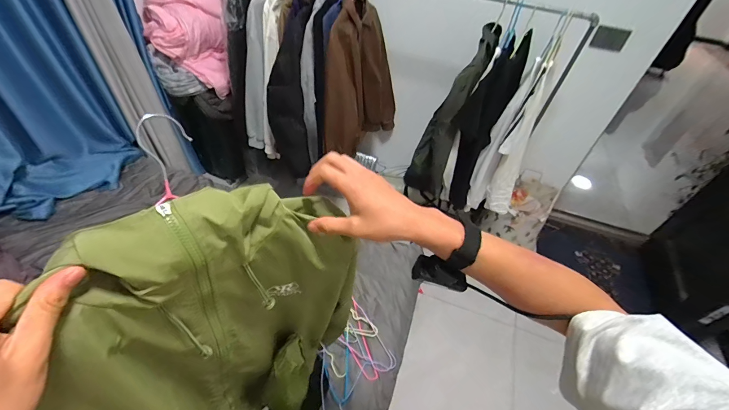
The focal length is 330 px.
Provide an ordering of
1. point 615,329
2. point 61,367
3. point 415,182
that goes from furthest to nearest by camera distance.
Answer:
point 415,182, point 615,329, point 61,367

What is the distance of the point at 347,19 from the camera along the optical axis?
1.384 m

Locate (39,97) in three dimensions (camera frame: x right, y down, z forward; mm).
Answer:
(-1383, -459, 1396)

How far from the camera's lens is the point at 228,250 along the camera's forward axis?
342mm

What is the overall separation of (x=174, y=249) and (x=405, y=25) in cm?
191.2

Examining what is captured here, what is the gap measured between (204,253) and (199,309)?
88 millimetres

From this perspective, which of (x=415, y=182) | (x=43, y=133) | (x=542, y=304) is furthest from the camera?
(x=415, y=182)

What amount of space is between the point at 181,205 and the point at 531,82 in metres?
1.295

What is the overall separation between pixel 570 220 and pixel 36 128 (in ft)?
9.991

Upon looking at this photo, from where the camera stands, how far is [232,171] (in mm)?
2232

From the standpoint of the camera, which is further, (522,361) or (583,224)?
(583,224)

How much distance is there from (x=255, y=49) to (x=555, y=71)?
4.506 feet

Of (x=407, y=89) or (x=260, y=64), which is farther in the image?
(x=407, y=89)

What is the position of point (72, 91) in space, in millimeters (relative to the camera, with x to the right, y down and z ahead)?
(-1316, -514, 1481)

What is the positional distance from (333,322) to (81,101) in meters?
1.679

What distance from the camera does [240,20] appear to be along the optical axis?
1.478m

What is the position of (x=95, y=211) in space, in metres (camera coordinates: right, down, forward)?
(-1.187, 0.029, 1.450)

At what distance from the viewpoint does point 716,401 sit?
0.251 meters

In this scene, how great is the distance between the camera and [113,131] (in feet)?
5.476

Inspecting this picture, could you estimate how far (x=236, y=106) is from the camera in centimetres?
179.3

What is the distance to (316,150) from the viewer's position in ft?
5.462

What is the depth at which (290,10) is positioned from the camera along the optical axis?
55.47 inches

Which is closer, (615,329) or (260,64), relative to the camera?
(615,329)
